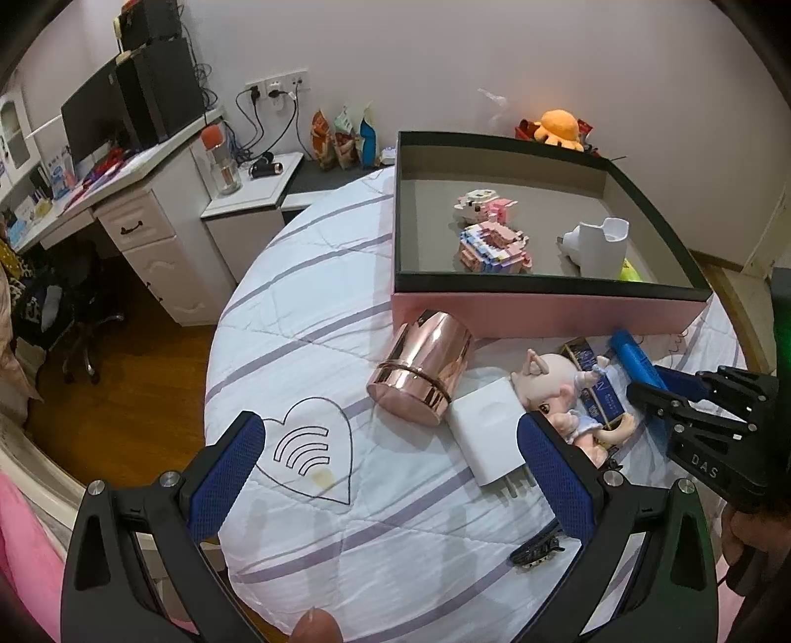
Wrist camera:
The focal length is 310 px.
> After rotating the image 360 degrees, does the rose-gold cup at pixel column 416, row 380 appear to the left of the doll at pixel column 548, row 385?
yes
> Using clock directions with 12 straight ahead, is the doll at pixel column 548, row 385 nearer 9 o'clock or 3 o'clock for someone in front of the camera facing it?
9 o'clock
